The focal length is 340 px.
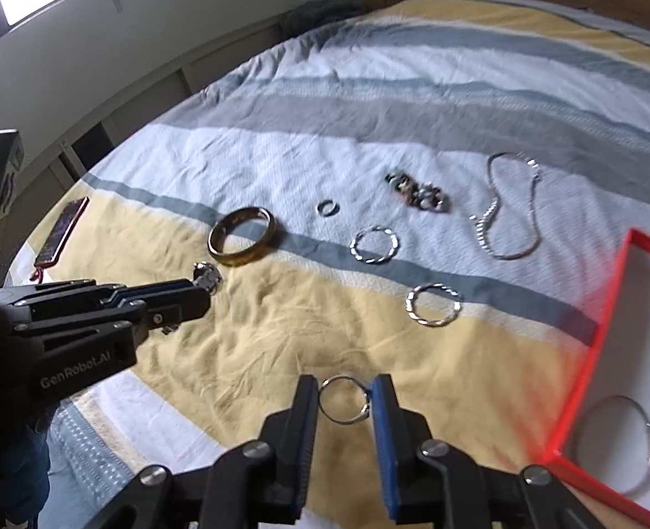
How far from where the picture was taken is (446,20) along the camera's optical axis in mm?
977

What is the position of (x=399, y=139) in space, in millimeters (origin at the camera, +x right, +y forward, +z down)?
(92, 406, -160)

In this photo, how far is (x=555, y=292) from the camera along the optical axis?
0.212 m

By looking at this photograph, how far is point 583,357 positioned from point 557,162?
243 mm

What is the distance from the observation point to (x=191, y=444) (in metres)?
0.208

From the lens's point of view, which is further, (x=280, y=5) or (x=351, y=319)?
(x=280, y=5)

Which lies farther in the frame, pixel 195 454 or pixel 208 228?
pixel 208 228

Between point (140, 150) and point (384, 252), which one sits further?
point (140, 150)

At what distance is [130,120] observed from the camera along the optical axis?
1178mm

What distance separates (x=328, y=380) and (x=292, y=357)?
1.27 inches

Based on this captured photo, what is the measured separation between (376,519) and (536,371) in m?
0.134

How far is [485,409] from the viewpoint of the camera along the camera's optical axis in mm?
172

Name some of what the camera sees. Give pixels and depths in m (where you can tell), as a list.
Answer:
- phone [61, 231]: 0.498 m
- thin silver ring bangle [345, 399]
- red box [611, 312]: 0.161 m

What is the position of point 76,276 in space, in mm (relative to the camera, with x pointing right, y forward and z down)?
(-336, 371, 7)

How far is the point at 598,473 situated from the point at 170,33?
1754 millimetres

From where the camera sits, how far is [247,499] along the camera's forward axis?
0.060 metres

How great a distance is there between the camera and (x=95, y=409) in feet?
0.787

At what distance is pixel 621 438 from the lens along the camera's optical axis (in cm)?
13.4
